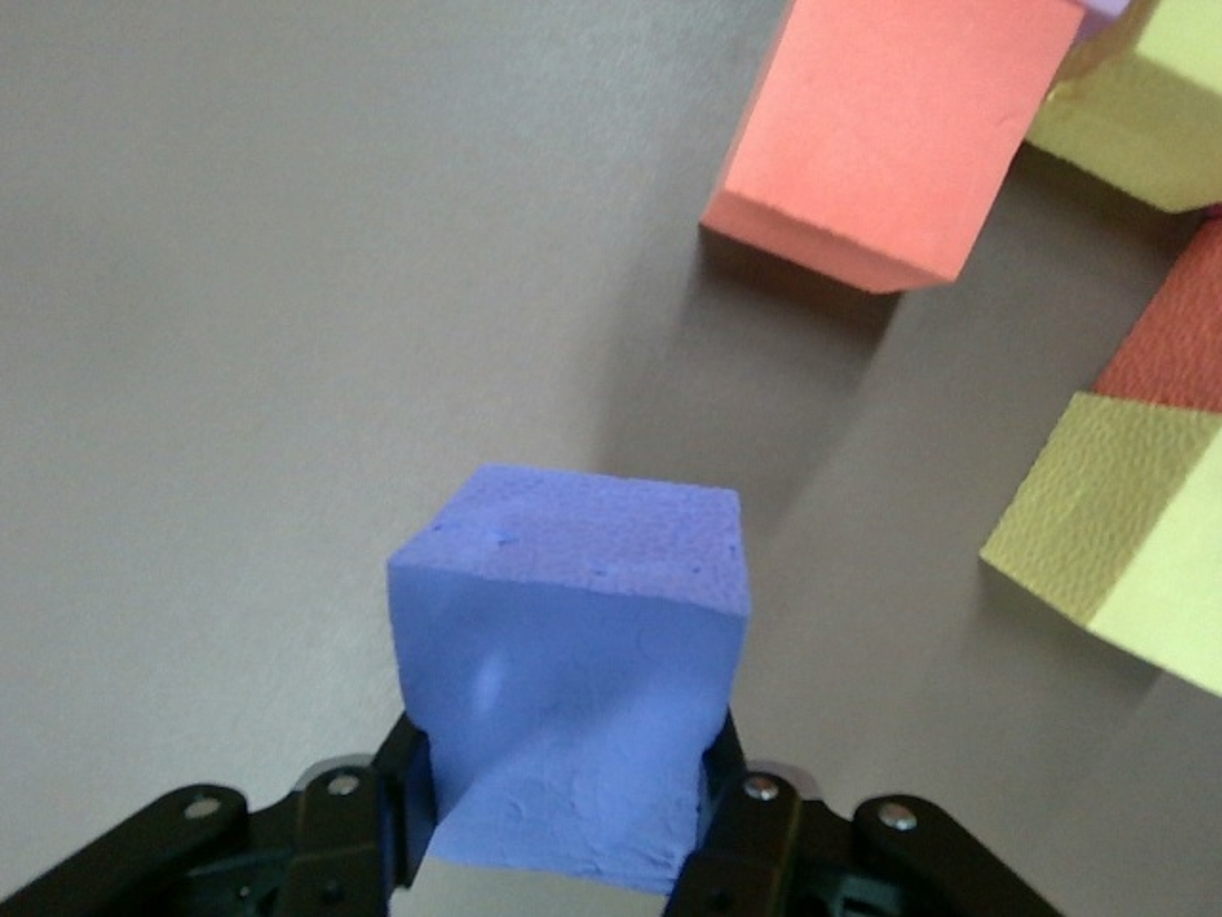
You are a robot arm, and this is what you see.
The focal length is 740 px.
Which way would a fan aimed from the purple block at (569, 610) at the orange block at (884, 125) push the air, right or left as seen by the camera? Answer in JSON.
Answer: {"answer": "right"}
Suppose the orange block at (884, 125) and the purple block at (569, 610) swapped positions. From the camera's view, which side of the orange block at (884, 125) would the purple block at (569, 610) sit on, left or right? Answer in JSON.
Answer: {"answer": "right"}
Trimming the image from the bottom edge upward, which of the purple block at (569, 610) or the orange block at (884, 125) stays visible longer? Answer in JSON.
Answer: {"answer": "the orange block"}
